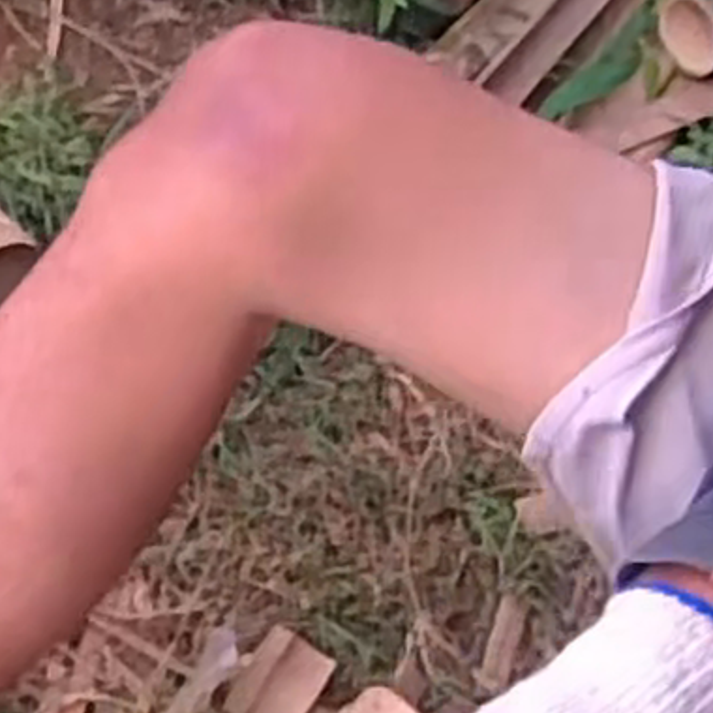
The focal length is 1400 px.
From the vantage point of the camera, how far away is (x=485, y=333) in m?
0.554

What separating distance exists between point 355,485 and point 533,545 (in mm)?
114

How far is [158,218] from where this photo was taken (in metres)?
0.519

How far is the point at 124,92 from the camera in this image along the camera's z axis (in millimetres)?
929

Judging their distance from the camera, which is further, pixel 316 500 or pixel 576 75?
pixel 576 75

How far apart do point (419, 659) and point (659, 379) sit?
32.0cm

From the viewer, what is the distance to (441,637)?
818 mm

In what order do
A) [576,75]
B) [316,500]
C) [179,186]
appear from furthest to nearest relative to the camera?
1. [576,75]
2. [316,500]
3. [179,186]

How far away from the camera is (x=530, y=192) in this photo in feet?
1.824

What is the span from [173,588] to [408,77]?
0.398 m

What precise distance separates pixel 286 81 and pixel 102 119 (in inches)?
16.04

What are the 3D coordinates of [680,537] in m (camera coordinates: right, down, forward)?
(0.104, 0.058, 0.456)

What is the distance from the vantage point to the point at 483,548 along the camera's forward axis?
0.853 m

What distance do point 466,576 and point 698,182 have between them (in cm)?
33.9

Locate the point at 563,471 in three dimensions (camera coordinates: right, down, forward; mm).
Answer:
(84, 47, 575)

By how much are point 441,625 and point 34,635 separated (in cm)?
33.6

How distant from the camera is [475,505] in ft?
2.833

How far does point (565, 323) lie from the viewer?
0.558 meters

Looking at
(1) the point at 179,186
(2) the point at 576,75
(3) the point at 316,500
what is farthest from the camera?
(2) the point at 576,75

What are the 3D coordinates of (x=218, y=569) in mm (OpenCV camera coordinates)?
(-83, 128, 840)

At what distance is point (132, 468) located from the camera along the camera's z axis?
0.546 metres

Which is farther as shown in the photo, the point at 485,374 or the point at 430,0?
the point at 430,0

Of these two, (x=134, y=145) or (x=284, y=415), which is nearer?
(x=134, y=145)
